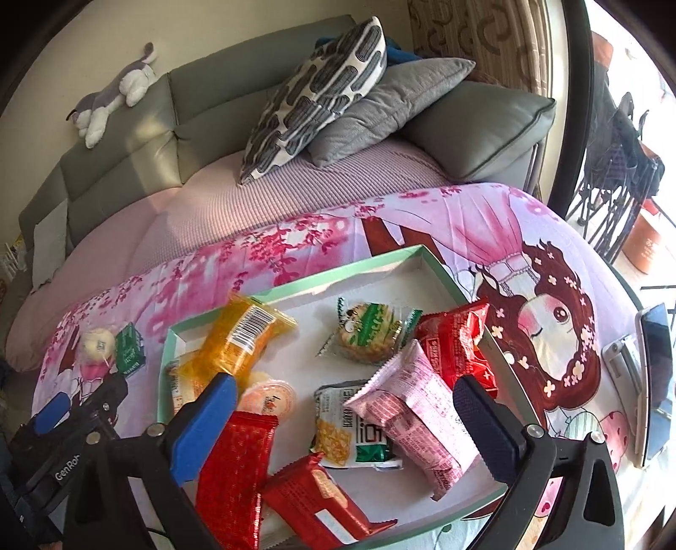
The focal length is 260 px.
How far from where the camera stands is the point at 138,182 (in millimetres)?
705

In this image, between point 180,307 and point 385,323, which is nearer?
point 385,323

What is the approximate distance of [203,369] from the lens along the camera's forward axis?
180 mm

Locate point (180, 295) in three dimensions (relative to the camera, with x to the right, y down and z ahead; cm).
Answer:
(-23.0, -0.4, 31.7)

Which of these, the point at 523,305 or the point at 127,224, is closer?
the point at 523,305

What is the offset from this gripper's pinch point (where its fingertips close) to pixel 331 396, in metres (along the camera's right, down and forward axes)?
(-0.010, 0.033, 0.047)

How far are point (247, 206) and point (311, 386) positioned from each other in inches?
14.24

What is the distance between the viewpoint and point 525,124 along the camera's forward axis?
31.3 centimetres

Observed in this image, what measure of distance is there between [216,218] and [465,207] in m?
0.432

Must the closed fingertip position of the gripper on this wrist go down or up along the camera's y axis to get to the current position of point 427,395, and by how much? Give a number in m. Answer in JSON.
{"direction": "down", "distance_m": 0.020}

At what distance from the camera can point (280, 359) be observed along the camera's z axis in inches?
9.14

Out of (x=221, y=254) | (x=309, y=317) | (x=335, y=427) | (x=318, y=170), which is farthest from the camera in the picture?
(x=318, y=170)

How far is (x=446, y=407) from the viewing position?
0.450ft

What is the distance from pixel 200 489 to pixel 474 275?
326mm

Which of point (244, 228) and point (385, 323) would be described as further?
point (244, 228)

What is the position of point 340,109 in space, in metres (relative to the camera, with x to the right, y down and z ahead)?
(-0.004, -0.353, 0.393)

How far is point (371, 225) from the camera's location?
331mm

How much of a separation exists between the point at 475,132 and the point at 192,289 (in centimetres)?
54.2

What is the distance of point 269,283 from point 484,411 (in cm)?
26.9

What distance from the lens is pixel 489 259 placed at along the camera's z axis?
0.879 feet

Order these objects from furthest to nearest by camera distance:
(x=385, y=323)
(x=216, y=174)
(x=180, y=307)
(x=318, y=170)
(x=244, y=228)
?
(x=216, y=174) → (x=318, y=170) → (x=244, y=228) → (x=180, y=307) → (x=385, y=323)

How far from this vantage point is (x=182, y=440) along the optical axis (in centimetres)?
6.0

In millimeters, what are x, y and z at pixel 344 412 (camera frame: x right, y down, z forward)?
(1, 78, 167)

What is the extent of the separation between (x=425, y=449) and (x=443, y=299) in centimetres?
14.5

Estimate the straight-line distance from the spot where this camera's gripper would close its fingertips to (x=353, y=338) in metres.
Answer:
0.082

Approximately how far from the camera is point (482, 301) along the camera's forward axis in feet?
0.628

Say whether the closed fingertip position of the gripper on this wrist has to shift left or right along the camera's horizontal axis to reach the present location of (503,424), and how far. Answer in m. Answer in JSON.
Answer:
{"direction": "right", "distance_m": 0.051}
